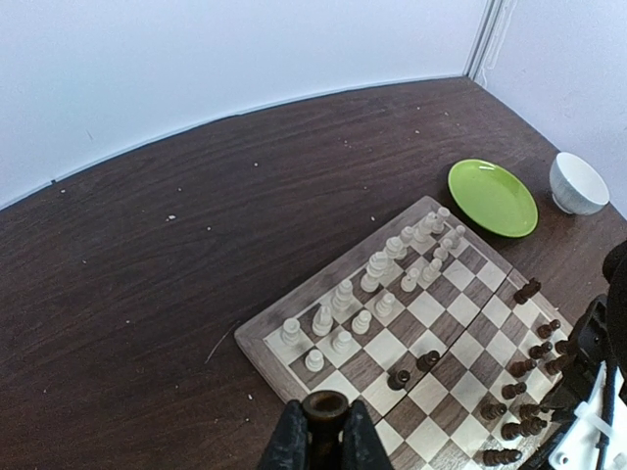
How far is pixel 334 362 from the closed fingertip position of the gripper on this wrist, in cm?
19.0

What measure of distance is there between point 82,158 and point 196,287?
0.343 metres

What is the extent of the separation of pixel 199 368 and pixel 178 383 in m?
0.025

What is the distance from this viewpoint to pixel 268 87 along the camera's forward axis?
0.540 meters

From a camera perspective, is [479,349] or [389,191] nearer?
[479,349]

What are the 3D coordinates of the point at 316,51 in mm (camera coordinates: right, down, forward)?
(-10, -347, 526)

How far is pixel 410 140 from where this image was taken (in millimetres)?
514

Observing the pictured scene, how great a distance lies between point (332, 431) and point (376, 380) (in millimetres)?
204

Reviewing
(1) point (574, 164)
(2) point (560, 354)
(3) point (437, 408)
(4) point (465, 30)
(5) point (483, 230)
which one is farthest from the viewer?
(4) point (465, 30)

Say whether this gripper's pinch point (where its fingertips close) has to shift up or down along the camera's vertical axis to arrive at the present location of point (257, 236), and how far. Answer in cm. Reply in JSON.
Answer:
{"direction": "up", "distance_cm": 6.2}

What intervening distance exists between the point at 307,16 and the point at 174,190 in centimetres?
35.8

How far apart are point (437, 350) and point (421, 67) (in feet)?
2.149

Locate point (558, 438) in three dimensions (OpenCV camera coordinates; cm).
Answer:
(13.3, 10.9, 13.1)

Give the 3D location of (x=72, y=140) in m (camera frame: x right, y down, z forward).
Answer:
(-0.400, -0.166, 0.405)

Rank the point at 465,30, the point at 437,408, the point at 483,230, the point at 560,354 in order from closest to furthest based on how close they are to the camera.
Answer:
1. the point at 437,408
2. the point at 560,354
3. the point at 483,230
4. the point at 465,30

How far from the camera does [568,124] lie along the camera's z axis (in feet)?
1.902

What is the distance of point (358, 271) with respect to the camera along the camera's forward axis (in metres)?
0.333

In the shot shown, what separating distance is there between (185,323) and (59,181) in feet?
1.148

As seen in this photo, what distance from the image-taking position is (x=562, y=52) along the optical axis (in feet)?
1.688

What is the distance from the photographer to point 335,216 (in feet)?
1.325

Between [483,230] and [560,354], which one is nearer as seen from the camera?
[560,354]

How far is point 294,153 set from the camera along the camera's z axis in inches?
18.41

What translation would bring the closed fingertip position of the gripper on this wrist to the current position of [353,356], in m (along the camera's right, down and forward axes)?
(0.026, 0.047, 0.188)

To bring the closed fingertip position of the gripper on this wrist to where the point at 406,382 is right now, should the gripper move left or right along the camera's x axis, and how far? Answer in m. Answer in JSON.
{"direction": "right", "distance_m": 0.067}

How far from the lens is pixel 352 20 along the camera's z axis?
50.5 cm

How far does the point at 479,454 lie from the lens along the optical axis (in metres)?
0.231
